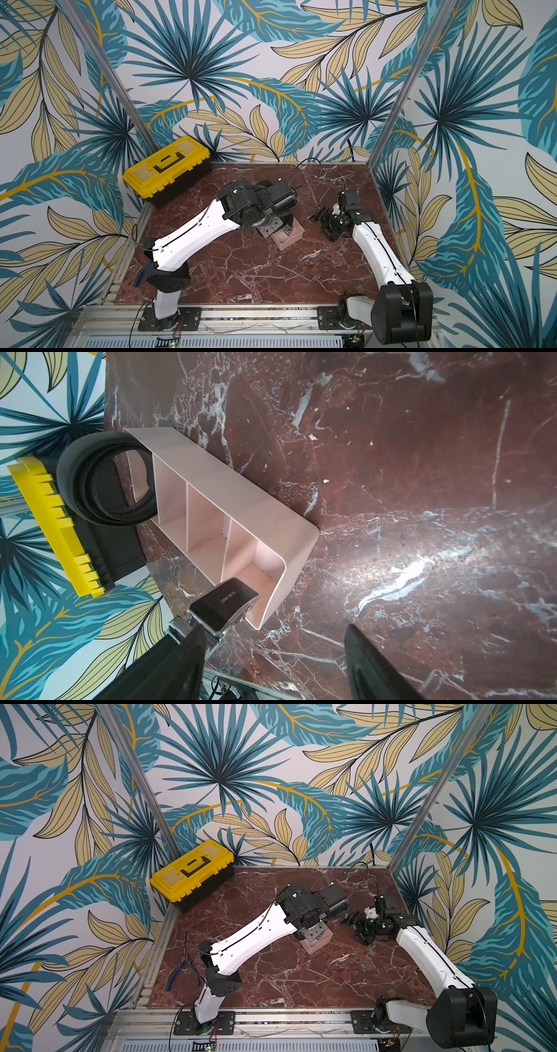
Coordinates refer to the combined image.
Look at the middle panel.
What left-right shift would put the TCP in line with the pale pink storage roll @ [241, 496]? 3.8 centimeters left, roughly.
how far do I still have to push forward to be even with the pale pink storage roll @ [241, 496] Around 14.6 centimeters to go.
